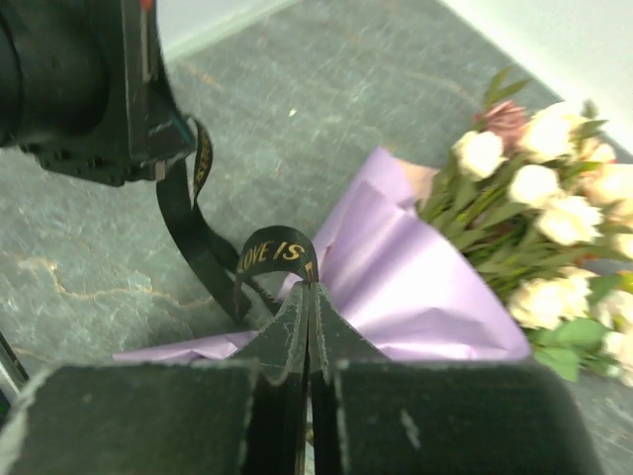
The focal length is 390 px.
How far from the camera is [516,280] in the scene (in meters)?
0.326

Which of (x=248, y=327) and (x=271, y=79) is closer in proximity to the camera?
(x=248, y=327)

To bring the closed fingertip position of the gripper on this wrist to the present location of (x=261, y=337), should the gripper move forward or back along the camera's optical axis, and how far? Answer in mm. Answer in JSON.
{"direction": "back", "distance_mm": 57}

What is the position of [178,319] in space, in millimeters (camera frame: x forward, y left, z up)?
(369, 130, -77)

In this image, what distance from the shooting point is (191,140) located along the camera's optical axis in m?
0.255

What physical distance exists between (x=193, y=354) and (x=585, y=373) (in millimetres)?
390

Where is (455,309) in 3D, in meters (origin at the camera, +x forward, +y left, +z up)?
(0.289, -0.106, -0.053)

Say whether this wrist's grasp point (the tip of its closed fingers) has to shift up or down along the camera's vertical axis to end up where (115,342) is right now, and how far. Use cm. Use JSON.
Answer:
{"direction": "down", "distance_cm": 7.6}

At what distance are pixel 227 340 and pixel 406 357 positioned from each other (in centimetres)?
15.2

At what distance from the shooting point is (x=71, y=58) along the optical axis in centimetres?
14.4

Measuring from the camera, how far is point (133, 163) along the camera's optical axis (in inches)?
6.89

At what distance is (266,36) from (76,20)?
41.6 cm

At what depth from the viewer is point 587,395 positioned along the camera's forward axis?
0.387m

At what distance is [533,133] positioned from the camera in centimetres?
36.3

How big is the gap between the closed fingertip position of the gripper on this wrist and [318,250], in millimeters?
185

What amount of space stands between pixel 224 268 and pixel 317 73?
0.294m

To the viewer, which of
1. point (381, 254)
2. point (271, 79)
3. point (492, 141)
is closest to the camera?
point (381, 254)

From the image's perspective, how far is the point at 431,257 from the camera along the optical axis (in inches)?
11.22

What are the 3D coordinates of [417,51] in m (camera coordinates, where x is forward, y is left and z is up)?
(0.544, -0.146, 0.264)

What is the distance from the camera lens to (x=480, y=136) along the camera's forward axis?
35.9 centimetres

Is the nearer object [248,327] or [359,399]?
[359,399]

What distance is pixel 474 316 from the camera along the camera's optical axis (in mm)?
293

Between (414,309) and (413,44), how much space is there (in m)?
0.428

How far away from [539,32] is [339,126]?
1.081 ft

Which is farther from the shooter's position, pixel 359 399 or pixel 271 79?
pixel 271 79

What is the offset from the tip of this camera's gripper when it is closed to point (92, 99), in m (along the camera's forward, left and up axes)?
(0.007, 0.089, 0.077)

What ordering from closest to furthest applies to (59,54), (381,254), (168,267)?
1. (59,54)
2. (381,254)
3. (168,267)
